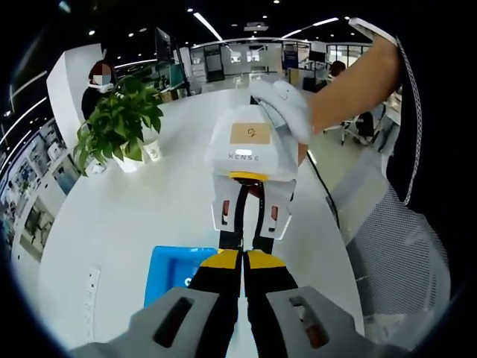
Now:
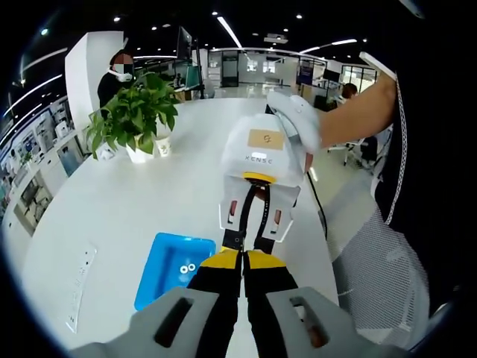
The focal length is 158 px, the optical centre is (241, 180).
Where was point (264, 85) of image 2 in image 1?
[251, 74]
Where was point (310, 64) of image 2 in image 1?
[294, 48]
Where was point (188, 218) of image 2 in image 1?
[186, 223]
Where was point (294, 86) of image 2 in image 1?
[281, 71]
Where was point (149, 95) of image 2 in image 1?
[130, 100]
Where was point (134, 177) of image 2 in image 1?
[127, 188]
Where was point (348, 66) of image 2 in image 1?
[332, 45]
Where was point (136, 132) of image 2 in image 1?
[121, 141]
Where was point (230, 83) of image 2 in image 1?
[216, 77]
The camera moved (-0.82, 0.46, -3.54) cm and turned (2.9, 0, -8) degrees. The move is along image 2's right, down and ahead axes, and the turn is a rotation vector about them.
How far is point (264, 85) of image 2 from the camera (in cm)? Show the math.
In image 1: (251, 74)
Lens distortion: too large to triangulate
Depth ~ 514.7 cm
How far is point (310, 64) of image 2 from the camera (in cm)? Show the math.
In image 1: (294, 48)
Lens distortion: too large to triangulate
Depth ~ 409.0 cm
